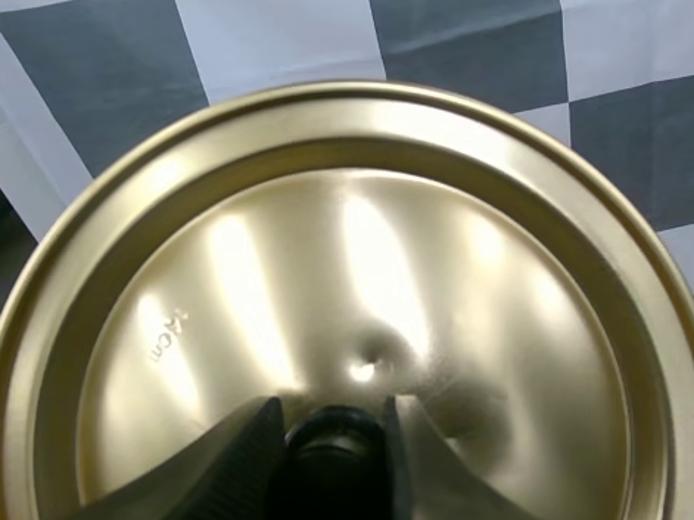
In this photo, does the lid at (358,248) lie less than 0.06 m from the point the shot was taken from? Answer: no
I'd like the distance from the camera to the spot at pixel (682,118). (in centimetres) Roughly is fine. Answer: 51 cm
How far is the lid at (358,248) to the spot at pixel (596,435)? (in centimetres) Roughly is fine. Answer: 8 cm
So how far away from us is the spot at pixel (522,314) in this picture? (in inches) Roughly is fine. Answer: 6 in
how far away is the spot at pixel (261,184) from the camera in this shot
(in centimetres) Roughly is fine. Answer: 16 cm
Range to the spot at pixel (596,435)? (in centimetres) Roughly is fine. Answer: 14 cm
